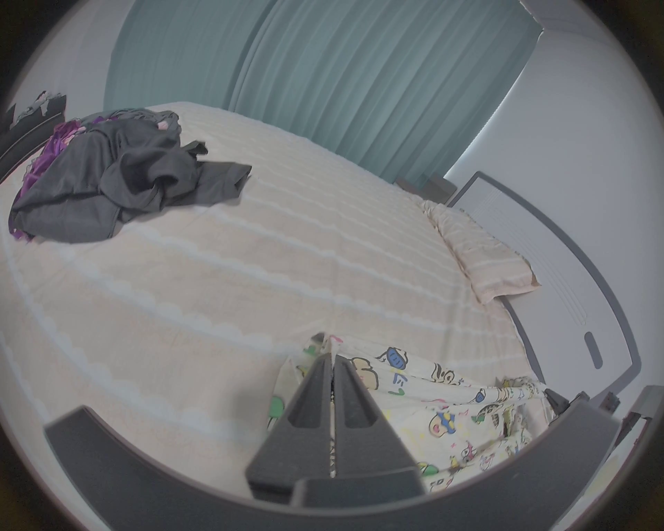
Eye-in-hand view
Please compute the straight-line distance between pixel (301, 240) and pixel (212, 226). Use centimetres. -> 12.8 centimetres
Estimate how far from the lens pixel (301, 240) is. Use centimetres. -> 27.2 centimetres
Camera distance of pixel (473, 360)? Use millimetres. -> 269 millimetres
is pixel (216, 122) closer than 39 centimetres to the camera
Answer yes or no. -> no
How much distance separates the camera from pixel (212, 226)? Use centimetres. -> 20.6 centimetres
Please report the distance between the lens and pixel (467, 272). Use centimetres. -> 56.2 centimetres
